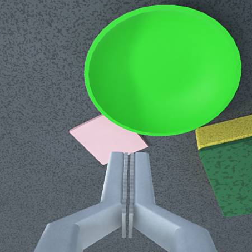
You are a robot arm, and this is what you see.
Compared with the jaws, the sponge at pixel (247,164) is off to the right.
Only counting the approach direction, the sponge at pixel (247,164) is forward of the fingertip plane by 87 mm.
